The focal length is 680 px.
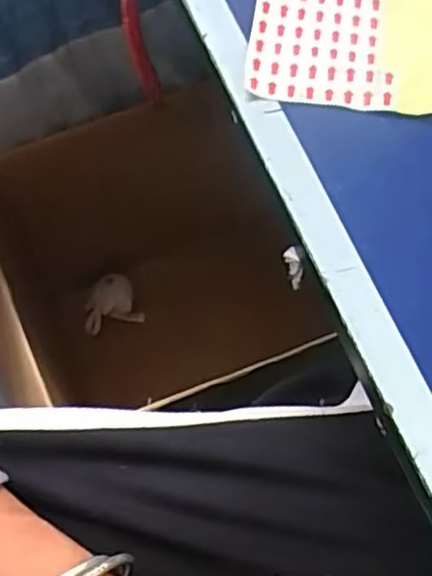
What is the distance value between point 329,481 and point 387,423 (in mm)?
75

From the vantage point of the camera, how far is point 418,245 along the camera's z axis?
0.969 feet

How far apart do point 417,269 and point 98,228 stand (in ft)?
1.769

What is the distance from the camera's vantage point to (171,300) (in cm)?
88.7

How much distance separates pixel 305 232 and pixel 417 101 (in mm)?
87

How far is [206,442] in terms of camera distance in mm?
356

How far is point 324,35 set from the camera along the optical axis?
1.158 ft

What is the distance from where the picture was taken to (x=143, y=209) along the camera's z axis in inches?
30.78

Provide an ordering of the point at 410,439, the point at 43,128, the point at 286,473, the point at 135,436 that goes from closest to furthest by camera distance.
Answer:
the point at 410,439 < the point at 286,473 < the point at 135,436 < the point at 43,128

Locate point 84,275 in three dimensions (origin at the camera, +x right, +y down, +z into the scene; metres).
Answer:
(-0.156, -0.014, 0.817)

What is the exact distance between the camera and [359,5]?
360mm

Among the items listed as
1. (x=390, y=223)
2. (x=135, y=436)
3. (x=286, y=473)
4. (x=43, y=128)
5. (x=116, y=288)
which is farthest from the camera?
(x=116, y=288)

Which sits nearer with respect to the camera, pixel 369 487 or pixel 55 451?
pixel 369 487

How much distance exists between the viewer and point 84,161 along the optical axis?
691mm

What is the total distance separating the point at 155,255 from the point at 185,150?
17.2cm

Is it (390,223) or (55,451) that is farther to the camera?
(55,451)

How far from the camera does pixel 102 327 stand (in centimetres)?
84.3

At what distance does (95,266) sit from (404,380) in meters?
0.593

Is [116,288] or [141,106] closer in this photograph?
[141,106]

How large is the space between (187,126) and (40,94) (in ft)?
0.516

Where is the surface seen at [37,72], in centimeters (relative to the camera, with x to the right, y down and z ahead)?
(-14.5, -17.3, 57.4)

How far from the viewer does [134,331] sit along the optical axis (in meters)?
0.869

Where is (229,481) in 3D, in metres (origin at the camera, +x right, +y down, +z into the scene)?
(0.007, 0.099, 0.339)
